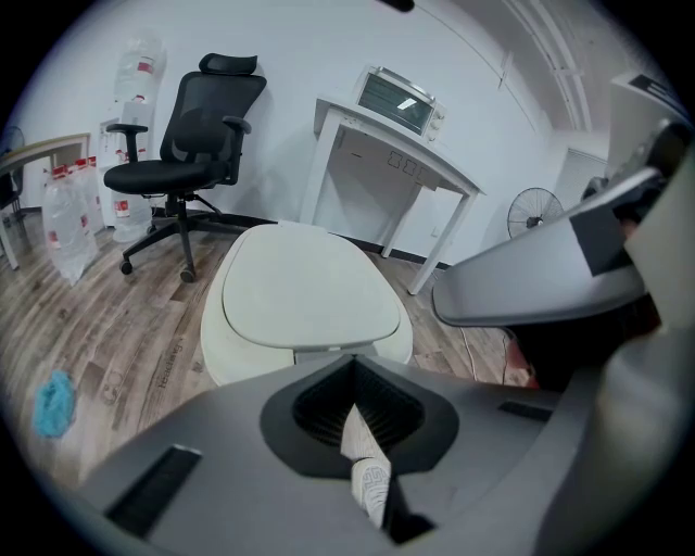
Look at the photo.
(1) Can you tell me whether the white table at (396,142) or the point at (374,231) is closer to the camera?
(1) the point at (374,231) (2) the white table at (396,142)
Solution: (2) the white table at (396,142)
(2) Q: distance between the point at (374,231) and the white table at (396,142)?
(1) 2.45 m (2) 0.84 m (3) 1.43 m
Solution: (2) 0.84 m
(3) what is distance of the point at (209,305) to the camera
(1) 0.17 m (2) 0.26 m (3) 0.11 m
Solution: (3) 0.11 m
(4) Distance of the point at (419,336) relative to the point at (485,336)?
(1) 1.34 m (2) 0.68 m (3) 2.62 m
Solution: (2) 0.68 m
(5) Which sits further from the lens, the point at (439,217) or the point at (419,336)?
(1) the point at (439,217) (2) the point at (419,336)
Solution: (1) the point at (439,217)
